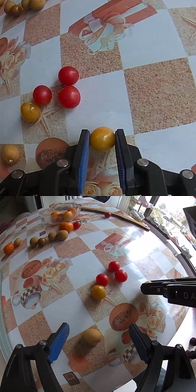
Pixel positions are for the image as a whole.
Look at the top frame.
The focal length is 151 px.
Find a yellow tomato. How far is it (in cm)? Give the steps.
Position in the image: (102, 139)
Opposite edges: (102, 126), (102, 152)
Span in pixels = 152 − 126 = 26 px
True span ≈ 2.1 cm
Depth = focal length × true span / span in pixels = 151 × 2.1 / 26 = 12.2 cm
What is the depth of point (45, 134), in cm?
15.4
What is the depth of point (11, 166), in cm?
16.2
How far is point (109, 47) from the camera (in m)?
0.15
